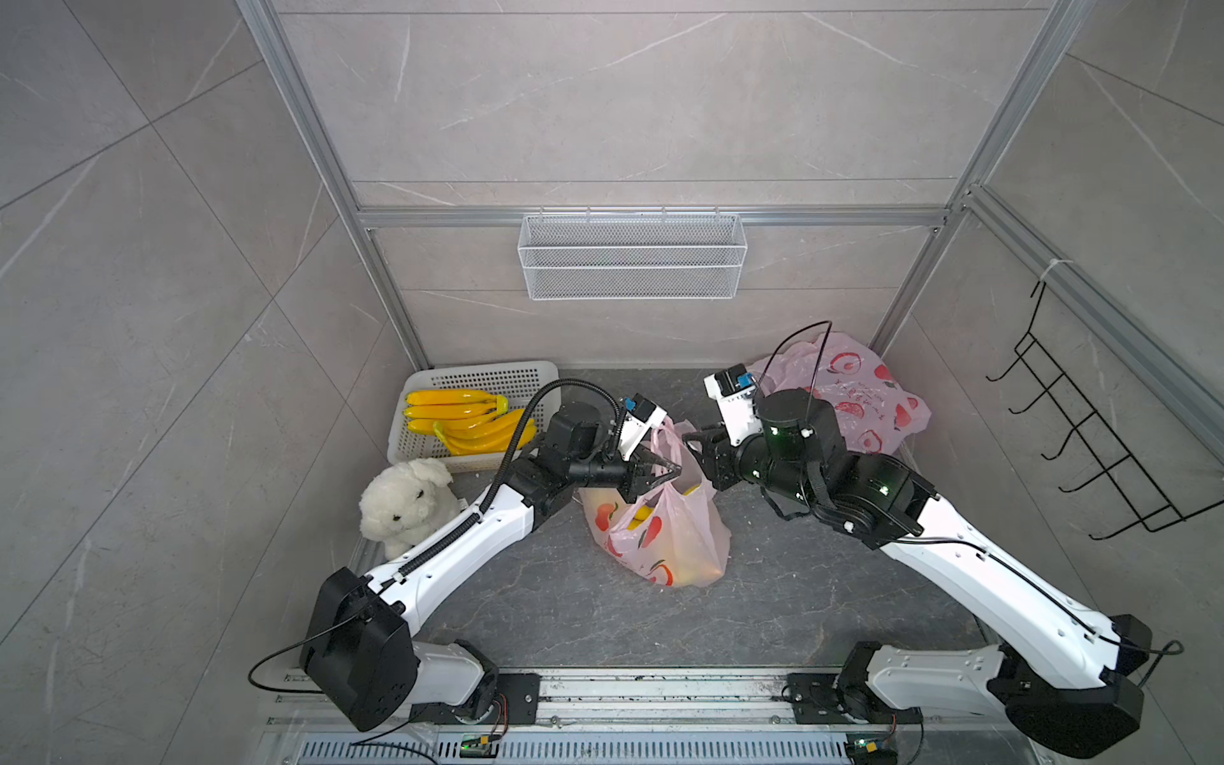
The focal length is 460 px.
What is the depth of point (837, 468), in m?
0.476
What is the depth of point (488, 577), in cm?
88.4
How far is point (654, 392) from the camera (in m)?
1.184
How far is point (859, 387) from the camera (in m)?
1.046
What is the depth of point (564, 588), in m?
0.869
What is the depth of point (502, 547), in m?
0.535
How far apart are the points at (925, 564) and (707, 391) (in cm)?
28.4
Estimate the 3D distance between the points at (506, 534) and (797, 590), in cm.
59.9
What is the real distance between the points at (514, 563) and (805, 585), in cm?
55.6
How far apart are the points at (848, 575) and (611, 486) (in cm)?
53.7
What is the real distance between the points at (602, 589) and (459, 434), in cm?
45.7
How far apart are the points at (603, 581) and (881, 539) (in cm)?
55.8
